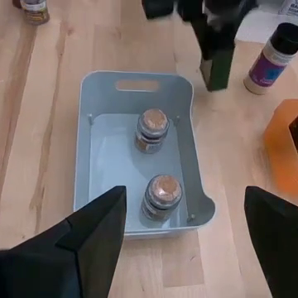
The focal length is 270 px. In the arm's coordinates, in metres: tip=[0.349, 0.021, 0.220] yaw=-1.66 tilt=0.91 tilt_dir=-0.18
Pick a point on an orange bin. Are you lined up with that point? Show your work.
Orange bin: pixel (283, 162)
Going straight down, the gripper lands at: (146, 270)
Gap right in the image: about 0.180 m
Gap up in the image: about 0.134 m
Image right, in the arm's axes = (cos(yaw), sin(yaw)) = (cos(-1.66), sin(-1.66)) = (-0.089, -0.996)
Image up, in the arm's axes = (-sin(yaw), cos(yaw)) = (0.996, -0.089)
Move = gap right * image right + gap up * image up = 0.180 * (-0.089, -0.996) + 0.134 * (0.996, -0.089) = (0.117, -0.191) m
Goal = tip + move = (0.349, 0.021) + (0.117, -0.191) = (0.466, -0.170) m
Length of the move = sqrt(0.117^2 + (-0.191)^2) = 0.224 m
Lined up (within 0.02 m)? 0.224 >= 0.02, so no
